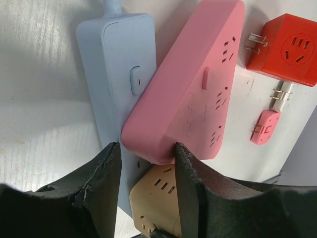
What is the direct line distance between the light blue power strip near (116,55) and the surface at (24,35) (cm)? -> approx 5.3 cm
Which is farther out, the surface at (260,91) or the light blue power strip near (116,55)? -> My answer is the surface at (260,91).
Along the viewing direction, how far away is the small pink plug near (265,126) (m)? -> About 0.433 m.
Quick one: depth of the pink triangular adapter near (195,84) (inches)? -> That's 6.0 in.
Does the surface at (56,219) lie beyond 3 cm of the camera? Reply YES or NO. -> YES
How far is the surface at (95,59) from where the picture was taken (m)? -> Looks like 0.125 m.
